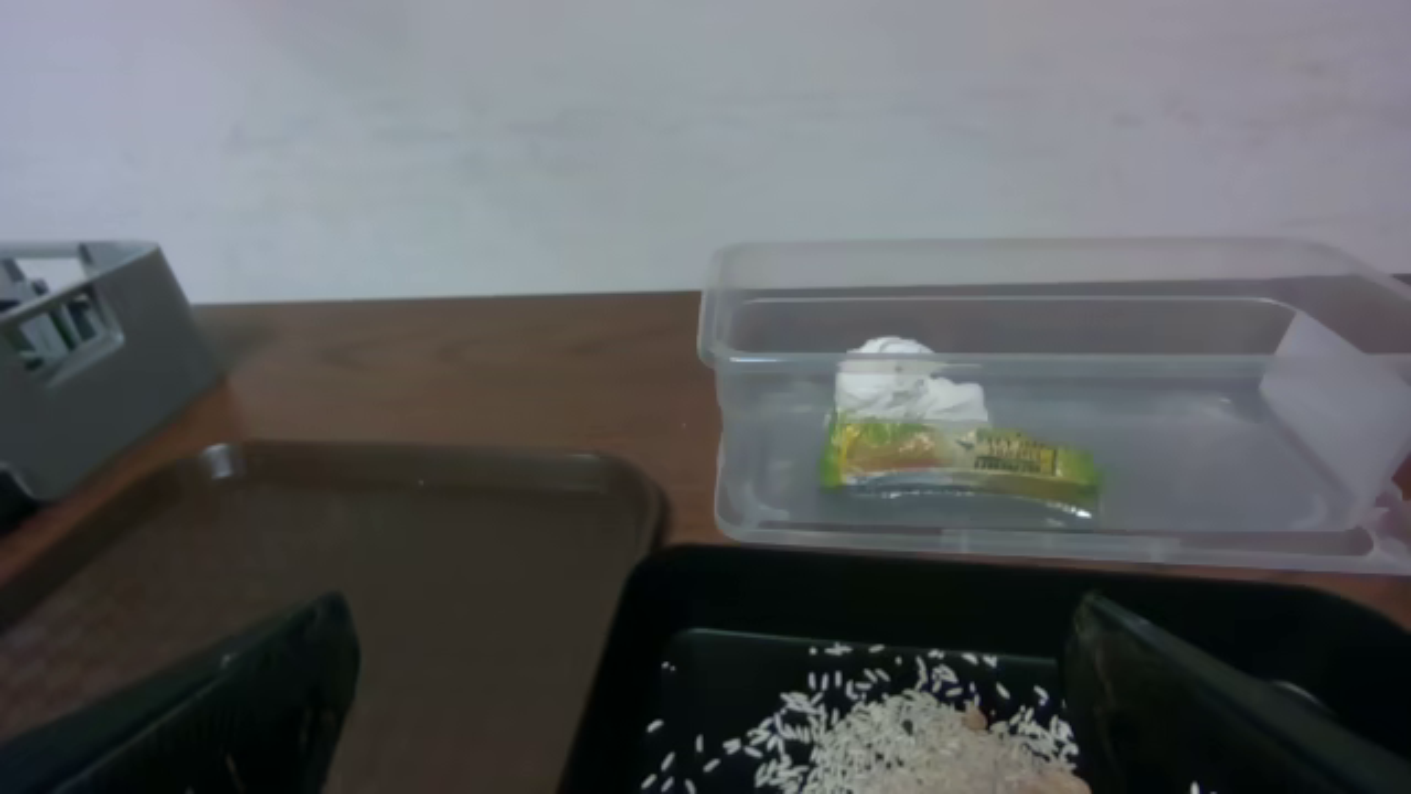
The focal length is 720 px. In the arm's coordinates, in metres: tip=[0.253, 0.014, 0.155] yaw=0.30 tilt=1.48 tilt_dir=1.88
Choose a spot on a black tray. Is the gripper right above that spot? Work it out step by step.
Black tray: at (728, 609)
Where the gripper would land: below the image
Gap right in the image ≈ -0.003 m
Gap up in the image ≈ 0.151 m
Image right, in the arm's axes = (cos(yaw), sin(yaw)) = (cos(0.30), sin(0.30)) = (0.955, 0.296)
Image up, in the arm's axes = (-sin(yaw), cos(yaw)) = (-0.296, 0.955)
Move = gap right · image right + gap up · image up = -0.003 · (0.955, 0.296) + 0.151 · (-0.296, 0.955) = (-0.048, 0.143) m
New position = tip + move = (0.253, 0.014) + (-0.048, 0.143) = (0.205, 0.157) m
Length of the move = √((-0.048)² + 0.143²) = 0.151 m
Lined up (within 0.02 m)? 0.151 ≥ 0.02, so no
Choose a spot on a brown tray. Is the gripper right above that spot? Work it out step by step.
Brown tray: at (477, 543)
Where the gripper would land: below the image
Gap right in the image ≈ -0.127 m
Gap up in the image ≈ 0.209 m
Image right, in the arm's axes = (cos(yaw), sin(yaw)) = (cos(0.30), sin(0.30)) = (0.955, 0.296)
Image up, in the arm's axes = (-sin(yaw), cos(yaw)) = (-0.296, 0.955)
Move = gap right · image right + gap up · image up = -0.127 · (0.955, 0.296) + 0.209 · (-0.296, 0.955) = (-0.183, 0.162) m
New position = tip + move = (0.253, 0.014) + (-0.183, 0.162) = (0.070, 0.176) m
Length of the move = √((-0.183)² + 0.162²) = 0.244 m
Lined up (within 0.02 m)? 0.244 ≥ 0.02, so no
